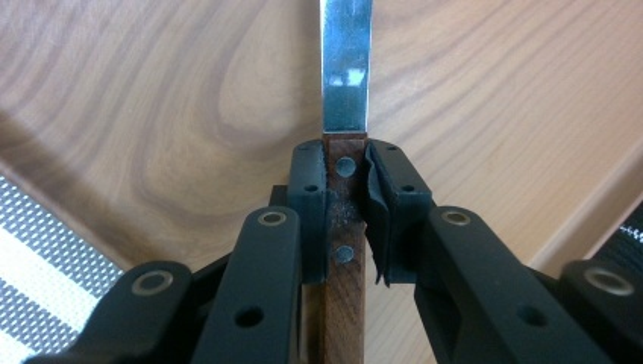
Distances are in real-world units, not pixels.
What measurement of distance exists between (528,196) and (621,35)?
85 millimetres

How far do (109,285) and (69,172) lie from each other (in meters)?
0.037

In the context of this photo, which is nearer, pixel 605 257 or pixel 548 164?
pixel 548 164

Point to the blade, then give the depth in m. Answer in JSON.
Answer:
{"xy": [348, 69], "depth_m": 0.091}

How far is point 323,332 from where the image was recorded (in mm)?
105

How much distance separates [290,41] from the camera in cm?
10.7

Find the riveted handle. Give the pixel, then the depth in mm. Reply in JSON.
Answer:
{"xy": [346, 228], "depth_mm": 100}

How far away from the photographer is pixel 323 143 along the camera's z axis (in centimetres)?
9.8

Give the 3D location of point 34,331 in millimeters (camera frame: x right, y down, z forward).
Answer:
(-87, 45, 99)

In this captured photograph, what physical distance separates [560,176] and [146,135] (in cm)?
17.0

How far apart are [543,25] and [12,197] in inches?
7.80

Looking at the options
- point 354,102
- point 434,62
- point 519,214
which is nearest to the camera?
point 354,102

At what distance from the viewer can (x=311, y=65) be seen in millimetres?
111

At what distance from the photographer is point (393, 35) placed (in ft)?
0.386

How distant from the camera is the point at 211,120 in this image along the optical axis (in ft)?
0.340

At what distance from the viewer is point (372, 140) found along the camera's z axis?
0.352 feet

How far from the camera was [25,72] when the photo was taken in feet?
0.288

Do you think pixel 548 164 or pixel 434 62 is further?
pixel 548 164

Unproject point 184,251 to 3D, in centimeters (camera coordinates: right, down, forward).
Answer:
(-4.4, 2.2, 10.6)
